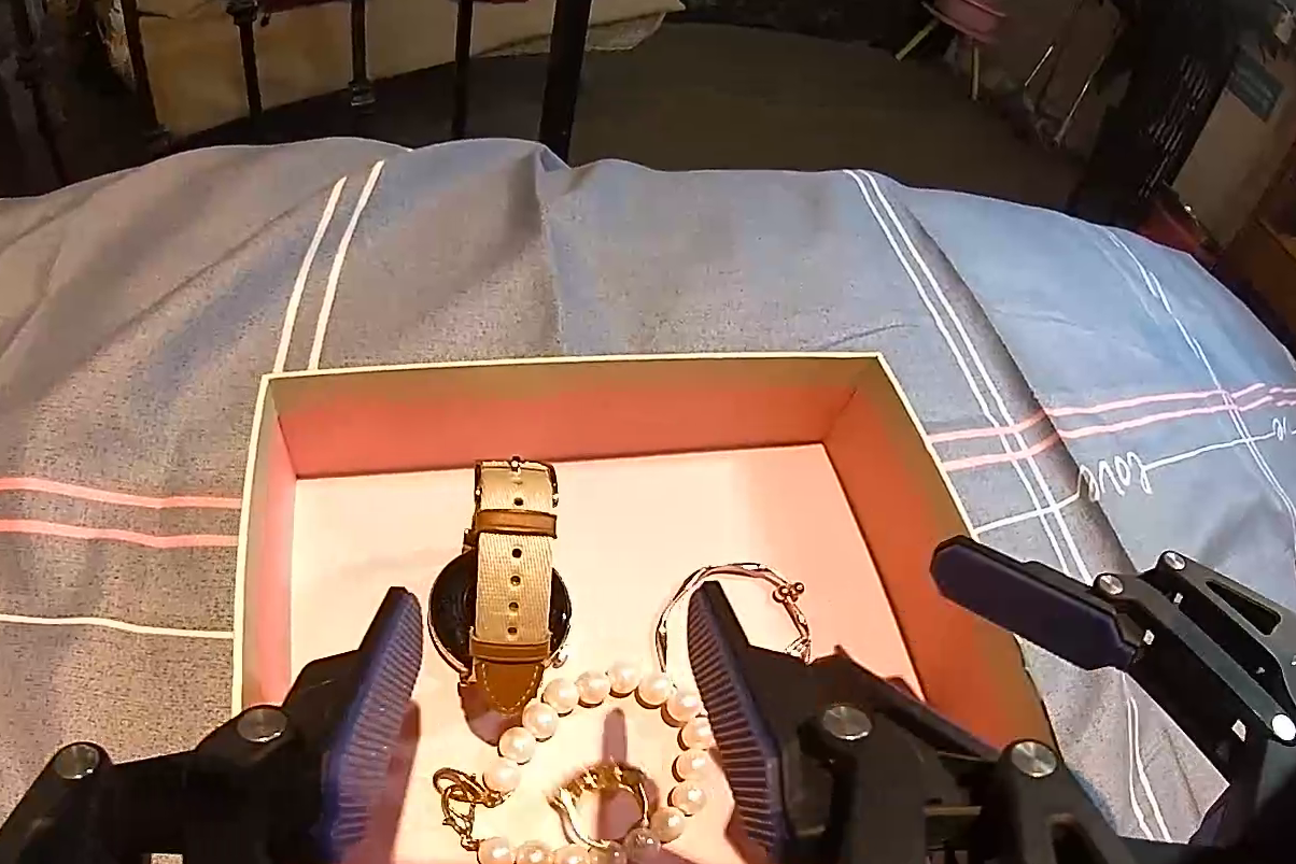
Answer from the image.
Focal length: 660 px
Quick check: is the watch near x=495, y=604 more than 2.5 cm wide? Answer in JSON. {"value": true}
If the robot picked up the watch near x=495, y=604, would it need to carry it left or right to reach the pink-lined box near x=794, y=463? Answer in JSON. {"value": "right"}
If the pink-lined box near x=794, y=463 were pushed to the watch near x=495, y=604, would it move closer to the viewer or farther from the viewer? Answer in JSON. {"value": "closer"}
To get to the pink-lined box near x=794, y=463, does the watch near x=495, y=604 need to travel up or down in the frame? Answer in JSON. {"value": "up"}
